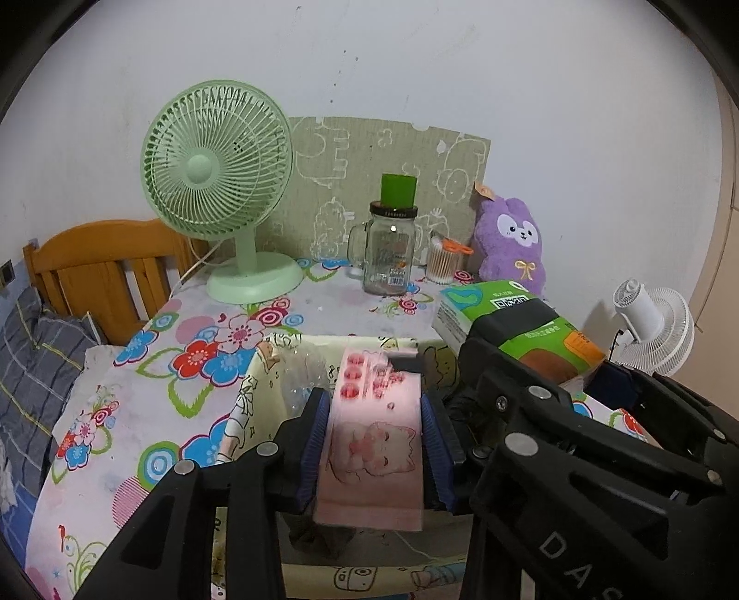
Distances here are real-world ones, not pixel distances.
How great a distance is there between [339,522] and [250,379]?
0.099m

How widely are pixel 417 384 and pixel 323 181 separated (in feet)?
1.529

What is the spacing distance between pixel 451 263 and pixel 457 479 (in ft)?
1.496

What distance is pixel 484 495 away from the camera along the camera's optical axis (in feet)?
0.174

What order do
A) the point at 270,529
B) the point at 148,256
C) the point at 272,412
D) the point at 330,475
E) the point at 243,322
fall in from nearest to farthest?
the point at 270,529 → the point at 330,475 → the point at 272,412 → the point at 243,322 → the point at 148,256

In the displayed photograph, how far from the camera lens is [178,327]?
1.099ft

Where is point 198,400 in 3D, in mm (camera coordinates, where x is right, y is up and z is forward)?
(-178, -79, 244)

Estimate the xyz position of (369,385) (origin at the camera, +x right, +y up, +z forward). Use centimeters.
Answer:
(-0.1, -2.8, 12.4)

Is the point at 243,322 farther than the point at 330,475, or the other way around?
the point at 243,322

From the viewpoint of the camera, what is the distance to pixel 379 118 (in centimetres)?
40.8

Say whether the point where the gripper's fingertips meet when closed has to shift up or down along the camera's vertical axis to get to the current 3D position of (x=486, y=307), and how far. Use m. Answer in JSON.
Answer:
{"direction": "up", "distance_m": 0.042}

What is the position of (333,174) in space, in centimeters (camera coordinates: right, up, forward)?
(-7.2, 27.2, 46.7)

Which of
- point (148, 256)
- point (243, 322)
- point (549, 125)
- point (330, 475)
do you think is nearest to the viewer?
point (330, 475)

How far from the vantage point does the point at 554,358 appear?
93 millimetres

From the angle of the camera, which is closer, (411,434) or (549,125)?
(411,434)

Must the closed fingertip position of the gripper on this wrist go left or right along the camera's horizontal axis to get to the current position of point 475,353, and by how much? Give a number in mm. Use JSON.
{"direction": "right", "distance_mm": 40}

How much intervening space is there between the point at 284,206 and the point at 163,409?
1.370 feet

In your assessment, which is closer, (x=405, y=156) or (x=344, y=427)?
(x=344, y=427)

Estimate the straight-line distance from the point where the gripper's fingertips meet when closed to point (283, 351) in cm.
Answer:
8.3

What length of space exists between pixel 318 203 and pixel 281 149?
0.740ft

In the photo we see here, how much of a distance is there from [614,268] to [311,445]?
2.844 ft

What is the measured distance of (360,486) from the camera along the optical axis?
9.3 centimetres

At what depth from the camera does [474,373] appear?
10.4 cm

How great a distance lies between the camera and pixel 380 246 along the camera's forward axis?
0.405 metres

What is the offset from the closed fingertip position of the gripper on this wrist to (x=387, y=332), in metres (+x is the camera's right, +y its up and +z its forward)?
(0.020, 0.022, 0.242)

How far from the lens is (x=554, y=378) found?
0.086 metres

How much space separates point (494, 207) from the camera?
457 mm
